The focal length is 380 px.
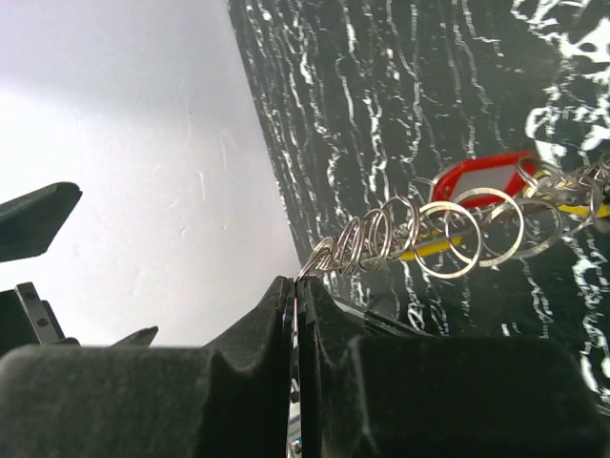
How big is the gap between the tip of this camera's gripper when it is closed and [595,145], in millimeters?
203

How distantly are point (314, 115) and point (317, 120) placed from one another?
1.3 centimetres

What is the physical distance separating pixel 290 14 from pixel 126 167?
0.415 meters

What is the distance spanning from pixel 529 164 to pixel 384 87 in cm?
17.4

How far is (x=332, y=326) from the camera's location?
0.292 feet

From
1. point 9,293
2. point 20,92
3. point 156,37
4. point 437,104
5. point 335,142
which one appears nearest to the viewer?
point 9,293

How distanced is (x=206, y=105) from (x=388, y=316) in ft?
1.781

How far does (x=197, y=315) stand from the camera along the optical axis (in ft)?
2.557

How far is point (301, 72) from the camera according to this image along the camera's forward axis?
52.6 centimetres

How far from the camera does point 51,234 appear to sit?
22.6cm

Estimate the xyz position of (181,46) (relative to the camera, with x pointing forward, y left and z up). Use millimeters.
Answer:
(728, 243, 364)

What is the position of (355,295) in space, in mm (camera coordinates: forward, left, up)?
(588, -79, -98)

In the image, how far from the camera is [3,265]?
0.643 meters

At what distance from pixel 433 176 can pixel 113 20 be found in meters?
0.667

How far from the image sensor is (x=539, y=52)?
9.08 inches

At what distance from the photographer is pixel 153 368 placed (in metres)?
0.032

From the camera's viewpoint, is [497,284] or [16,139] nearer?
[497,284]

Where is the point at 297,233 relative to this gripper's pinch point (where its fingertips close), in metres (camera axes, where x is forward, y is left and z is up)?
(0.604, 0.008, 0.015)

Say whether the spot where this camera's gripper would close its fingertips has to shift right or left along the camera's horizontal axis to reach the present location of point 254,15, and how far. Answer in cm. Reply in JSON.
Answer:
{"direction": "left", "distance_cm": 7.8}

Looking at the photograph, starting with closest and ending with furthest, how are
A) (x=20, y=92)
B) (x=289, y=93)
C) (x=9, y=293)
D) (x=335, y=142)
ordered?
(x=9, y=293), (x=335, y=142), (x=289, y=93), (x=20, y=92)

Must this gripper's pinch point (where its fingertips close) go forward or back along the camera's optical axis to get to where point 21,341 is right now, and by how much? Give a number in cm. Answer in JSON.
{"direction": "forward", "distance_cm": 7.7}

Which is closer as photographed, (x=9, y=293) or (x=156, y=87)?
(x=9, y=293)

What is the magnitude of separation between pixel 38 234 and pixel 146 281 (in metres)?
0.549

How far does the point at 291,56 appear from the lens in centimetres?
54.2

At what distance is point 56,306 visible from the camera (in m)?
0.679

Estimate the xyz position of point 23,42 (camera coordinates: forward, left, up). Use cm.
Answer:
(63.3, 48.1, 32.3)

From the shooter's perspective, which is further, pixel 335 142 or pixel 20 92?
pixel 20 92
